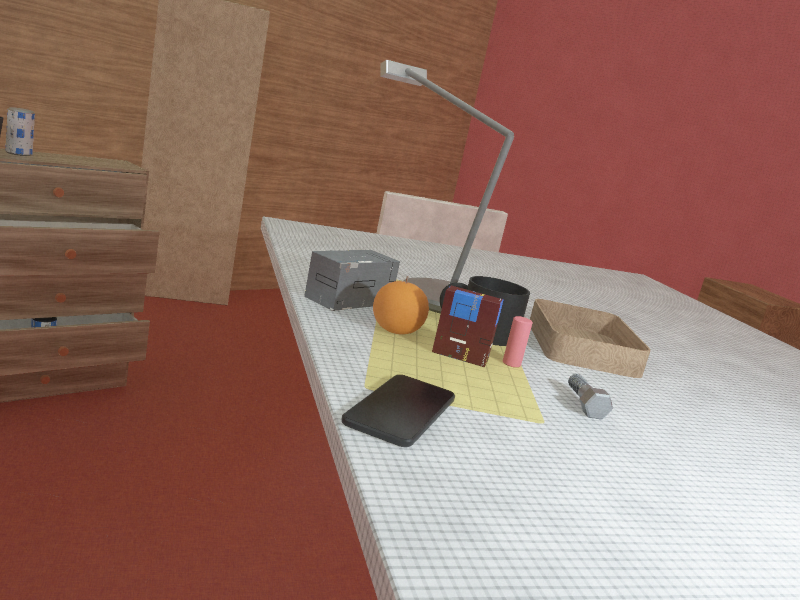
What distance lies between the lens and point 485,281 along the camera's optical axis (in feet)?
3.490

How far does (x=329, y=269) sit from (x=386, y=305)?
0.121 m

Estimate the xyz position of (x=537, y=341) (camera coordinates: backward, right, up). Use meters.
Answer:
(-1.065, 0.209, -0.063)

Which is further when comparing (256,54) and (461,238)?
(256,54)

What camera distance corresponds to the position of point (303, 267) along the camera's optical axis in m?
1.207

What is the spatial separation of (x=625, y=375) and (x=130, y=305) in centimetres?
161.1

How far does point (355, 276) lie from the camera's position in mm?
1011

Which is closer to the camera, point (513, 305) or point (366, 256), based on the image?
point (513, 305)

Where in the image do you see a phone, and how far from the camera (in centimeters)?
(399,410), 70.1 centimeters

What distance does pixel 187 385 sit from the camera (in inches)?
94.35

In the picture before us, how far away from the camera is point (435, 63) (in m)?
3.966

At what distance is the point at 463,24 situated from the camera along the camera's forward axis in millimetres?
4014

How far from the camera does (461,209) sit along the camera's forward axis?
248.6cm

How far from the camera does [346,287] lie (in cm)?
100.5

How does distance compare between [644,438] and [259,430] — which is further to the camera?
[259,430]

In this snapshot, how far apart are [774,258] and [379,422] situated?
3007mm

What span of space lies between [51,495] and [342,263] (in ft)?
3.778

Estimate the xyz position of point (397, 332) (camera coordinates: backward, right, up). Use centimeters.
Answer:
(-94.2, -0.3, -4.4)
